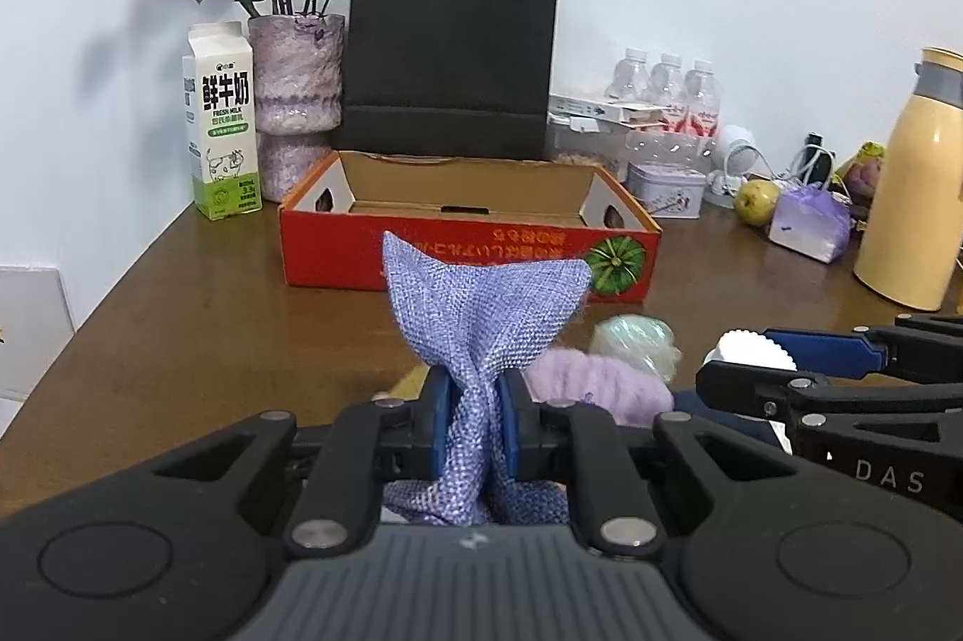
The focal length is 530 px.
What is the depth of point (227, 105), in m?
0.545
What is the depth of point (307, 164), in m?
0.636
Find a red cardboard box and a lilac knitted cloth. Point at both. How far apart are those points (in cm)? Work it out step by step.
Red cardboard box: at (448, 221), depth ≈ 42.2 cm
Lilac knitted cloth: at (480, 322), depth ≈ 16.9 cm
Offset across the image ≈ 5.2 cm
Depth offset = 42.2 - 16.9 = 25.3 cm
Straight-line distance = √(offset across the image² + depth offset²) = √(5.2² + 25.3²) = 25.8 cm
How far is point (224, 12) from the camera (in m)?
0.634
